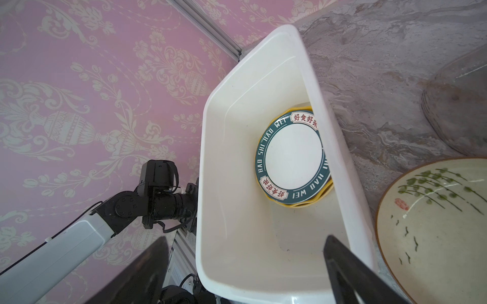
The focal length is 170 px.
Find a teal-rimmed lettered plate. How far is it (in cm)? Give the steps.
Location: (291, 164)
Edges: (277, 118), (301, 201)
Apparent size = √((301 − 277)² + (201 − 118)²) = 86 px
Actual size ≈ 17.9 cm
Depth = focal length × actual size ÷ apparent size = 170 × 17.9 ÷ 86 = 35.4 cm
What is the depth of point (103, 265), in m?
0.532
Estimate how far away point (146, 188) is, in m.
0.369
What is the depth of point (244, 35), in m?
0.664
